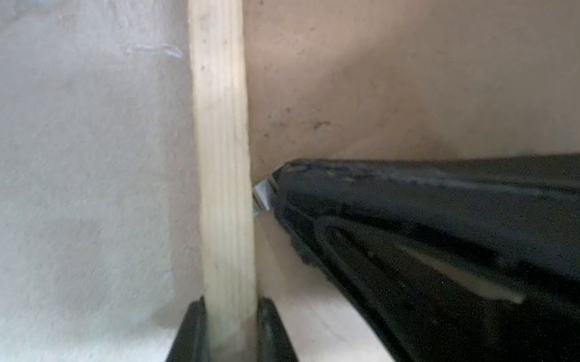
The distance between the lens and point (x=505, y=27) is 9.1 cm.
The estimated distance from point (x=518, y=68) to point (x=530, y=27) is 1.0 cm.
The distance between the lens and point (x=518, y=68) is 9.4 cm.
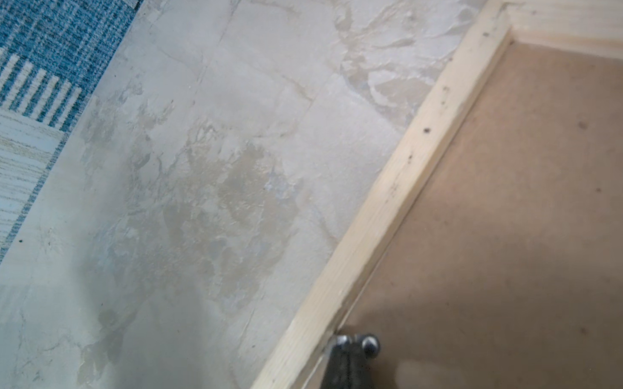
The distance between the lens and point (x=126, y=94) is 35.3 cm.
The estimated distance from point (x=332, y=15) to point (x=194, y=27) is 18.2 cm.
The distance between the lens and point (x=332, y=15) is 17.9 cm.
